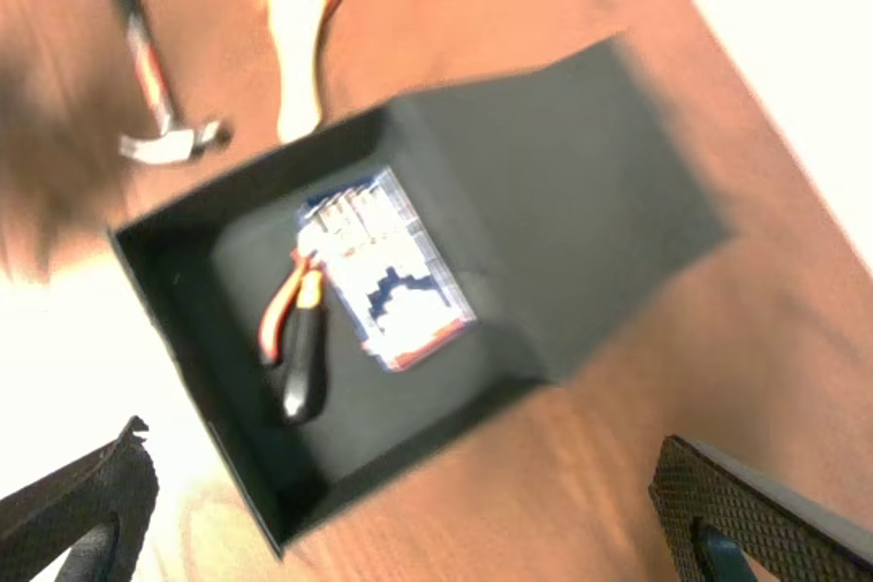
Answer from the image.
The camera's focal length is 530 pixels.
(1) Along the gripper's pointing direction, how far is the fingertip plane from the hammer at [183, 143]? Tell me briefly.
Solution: I'd say 304 mm.
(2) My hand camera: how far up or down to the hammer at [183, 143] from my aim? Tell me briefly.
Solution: About 12 mm up.
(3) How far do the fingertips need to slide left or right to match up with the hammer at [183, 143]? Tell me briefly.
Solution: Roughly 154 mm to the left.
